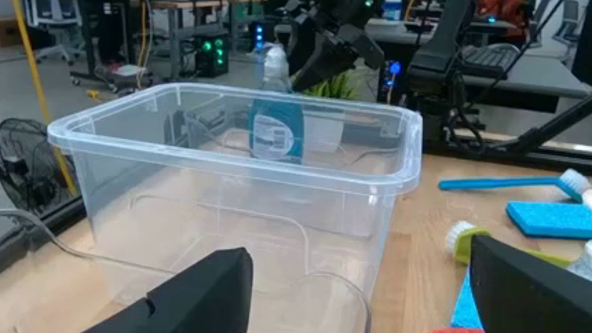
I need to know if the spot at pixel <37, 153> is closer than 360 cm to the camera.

Yes.

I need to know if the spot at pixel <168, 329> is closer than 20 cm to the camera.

Yes.

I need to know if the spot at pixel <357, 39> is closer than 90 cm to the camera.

Yes.

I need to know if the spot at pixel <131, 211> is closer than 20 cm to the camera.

No.

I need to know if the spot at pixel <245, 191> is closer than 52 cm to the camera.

Yes.

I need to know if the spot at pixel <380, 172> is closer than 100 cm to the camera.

Yes.

